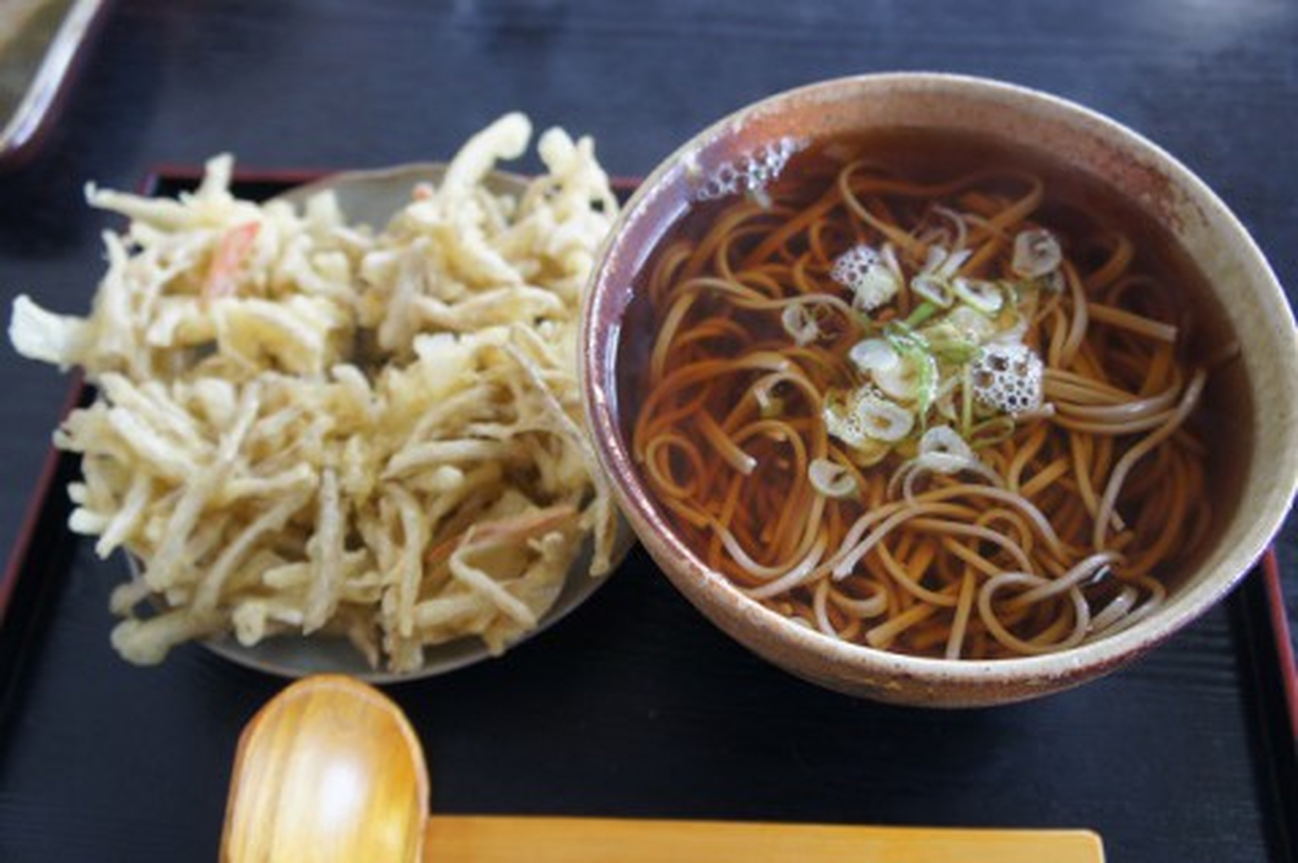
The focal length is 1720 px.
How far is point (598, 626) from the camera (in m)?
0.438
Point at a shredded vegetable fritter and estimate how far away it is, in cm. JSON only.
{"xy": [342, 407], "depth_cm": 44.4}
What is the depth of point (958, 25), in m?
0.574
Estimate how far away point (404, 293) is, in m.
0.458
